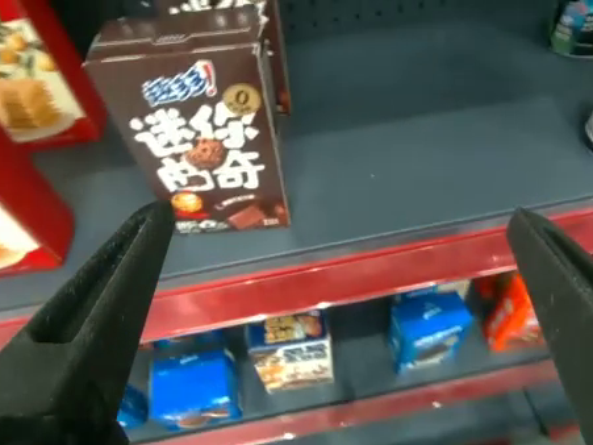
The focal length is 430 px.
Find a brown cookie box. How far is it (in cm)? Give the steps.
Pixel: (208, 125)
Edges: (115, 120), (272, 112)
Span in pixels = √((272 - 115)² + (120 - 112)²) = 157 px
True span ≈ 8.6 cm
Depth = focal length × true span / span in pixels = 430 × 8.6 / 157 = 23.6 cm
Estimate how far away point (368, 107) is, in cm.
39.4
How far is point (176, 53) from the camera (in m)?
0.209
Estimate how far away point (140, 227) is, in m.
0.110
